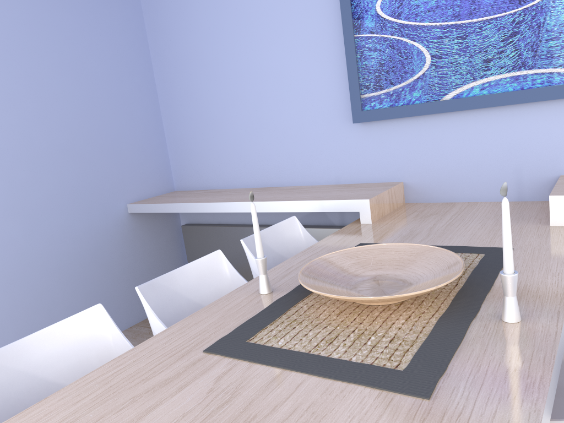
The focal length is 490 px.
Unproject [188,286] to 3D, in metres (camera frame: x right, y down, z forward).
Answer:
(-0.36, 0.29, 1.90)

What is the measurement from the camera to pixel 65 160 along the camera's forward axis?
3.02m

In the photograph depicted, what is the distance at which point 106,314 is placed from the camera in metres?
1.54

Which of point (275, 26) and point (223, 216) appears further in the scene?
point (223, 216)

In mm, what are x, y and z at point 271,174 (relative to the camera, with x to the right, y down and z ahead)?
(-71, -245, 3217)

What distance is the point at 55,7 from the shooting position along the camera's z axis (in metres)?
2.97

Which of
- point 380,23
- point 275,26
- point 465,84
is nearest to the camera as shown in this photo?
point 465,84

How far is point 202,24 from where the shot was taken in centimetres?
324

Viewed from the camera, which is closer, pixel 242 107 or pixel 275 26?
pixel 275 26

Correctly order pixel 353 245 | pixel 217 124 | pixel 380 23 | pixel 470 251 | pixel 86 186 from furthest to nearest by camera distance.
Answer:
pixel 217 124, pixel 86 186, pixel 380 23, pixel 353 245, pixel 470 251

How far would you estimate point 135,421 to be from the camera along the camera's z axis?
1.00m

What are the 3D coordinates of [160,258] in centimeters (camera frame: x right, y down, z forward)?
(-90, 35, 364)

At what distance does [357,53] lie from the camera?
8.60ft

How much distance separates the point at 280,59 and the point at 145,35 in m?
1.18

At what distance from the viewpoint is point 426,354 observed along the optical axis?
3.61 feet

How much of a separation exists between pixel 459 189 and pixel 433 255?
1.11 meters

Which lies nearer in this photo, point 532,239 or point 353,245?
point 532,239

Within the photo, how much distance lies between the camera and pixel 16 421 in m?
1.07

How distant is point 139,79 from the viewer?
3.49 m

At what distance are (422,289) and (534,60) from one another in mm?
1479

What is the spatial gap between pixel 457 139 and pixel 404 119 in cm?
30

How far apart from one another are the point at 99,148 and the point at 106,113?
24 cm

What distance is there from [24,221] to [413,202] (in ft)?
7.27
